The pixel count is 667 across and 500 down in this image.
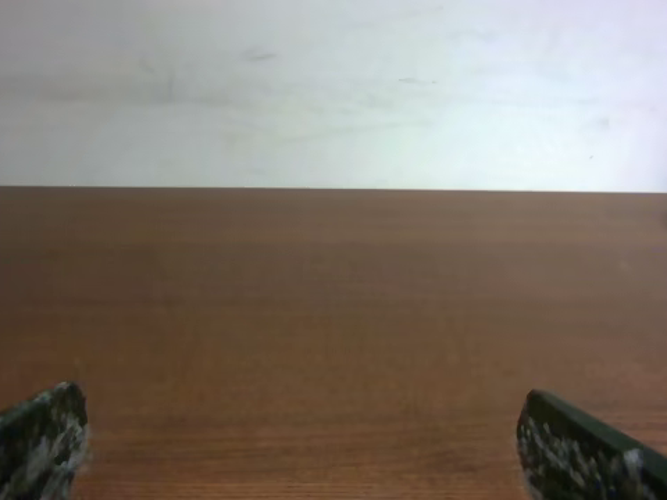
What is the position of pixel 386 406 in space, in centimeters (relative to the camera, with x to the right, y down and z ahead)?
(3.6, 10.7, 30.9)

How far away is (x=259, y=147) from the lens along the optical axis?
1.936 feet

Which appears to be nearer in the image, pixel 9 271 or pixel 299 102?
pixel 9 271

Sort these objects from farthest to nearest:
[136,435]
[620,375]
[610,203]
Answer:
[610,203]
[620,375]
[136,435]

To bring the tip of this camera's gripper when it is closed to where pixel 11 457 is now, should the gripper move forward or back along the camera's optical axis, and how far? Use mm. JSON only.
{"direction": "back", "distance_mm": 27}

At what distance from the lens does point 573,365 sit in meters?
0.354

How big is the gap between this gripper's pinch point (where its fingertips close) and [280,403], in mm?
225

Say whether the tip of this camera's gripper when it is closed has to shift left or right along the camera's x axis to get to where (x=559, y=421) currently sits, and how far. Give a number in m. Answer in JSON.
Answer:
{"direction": "right", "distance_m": 0.047}

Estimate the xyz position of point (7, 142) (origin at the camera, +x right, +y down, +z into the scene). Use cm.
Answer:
(-42.4, -14.0, 56.2)

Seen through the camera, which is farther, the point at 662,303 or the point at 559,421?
the point at 662,303

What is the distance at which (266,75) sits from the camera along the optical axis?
1.786ft

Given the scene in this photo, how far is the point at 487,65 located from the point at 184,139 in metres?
0.390

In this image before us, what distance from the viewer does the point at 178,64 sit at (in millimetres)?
531

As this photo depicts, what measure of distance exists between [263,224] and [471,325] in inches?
10.32

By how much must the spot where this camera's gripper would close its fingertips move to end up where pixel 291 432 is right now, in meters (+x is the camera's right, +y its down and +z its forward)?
(-0.022, 0.083, 0.192)

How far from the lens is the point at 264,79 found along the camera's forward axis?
547 millimetres

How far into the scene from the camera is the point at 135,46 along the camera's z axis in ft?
1.694

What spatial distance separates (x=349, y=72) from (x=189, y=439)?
1.460 ft

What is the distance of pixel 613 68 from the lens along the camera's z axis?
571 mm

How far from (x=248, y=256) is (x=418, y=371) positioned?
0.714ft

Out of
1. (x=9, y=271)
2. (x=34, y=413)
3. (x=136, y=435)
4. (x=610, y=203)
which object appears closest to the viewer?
(x=34, y=413)

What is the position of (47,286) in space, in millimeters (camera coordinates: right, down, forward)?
(-265, 34, 404)

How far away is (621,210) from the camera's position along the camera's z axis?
23.91 inches

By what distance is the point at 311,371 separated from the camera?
0.333 metres

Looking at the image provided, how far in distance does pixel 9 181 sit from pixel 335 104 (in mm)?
453

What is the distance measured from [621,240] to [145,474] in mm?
541

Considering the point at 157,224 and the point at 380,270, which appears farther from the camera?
the point at 157,224
